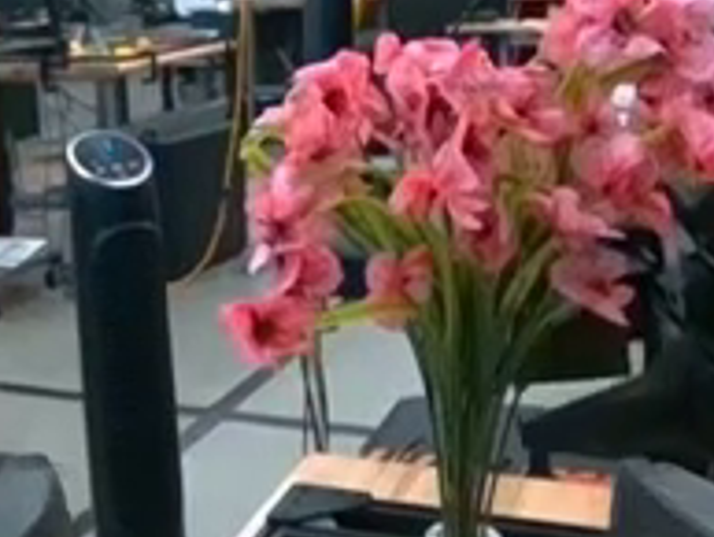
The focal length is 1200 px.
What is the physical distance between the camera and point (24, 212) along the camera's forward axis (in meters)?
4.997

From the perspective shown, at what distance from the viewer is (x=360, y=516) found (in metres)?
0.868

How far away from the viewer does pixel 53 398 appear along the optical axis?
11.660ft

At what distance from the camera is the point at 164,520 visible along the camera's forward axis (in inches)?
69.72

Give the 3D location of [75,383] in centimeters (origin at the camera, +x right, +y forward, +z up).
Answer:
(-88.0, 365.5, -35.7)

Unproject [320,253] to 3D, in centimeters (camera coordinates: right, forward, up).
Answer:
(-1.5, 43.8, 0.5)

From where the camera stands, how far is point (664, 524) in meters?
0.096

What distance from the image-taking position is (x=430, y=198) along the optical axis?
424 millimetres

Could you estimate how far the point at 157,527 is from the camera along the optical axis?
176.4 centimetres

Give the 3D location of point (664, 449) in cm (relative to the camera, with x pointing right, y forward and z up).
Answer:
(12.4, 50.2, -7.4)

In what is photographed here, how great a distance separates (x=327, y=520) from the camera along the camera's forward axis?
0.861m

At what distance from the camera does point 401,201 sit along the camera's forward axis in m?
0.422
